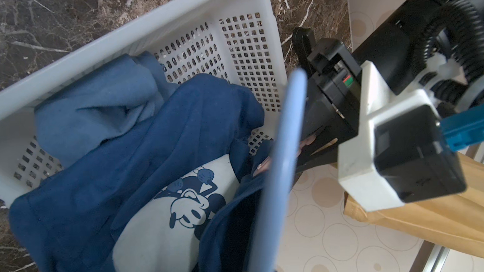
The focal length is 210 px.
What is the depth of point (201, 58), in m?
0.35
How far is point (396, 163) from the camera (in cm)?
8.6
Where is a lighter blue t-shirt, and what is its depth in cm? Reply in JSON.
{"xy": [96, 105], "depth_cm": 18.5}
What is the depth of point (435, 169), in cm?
8.3
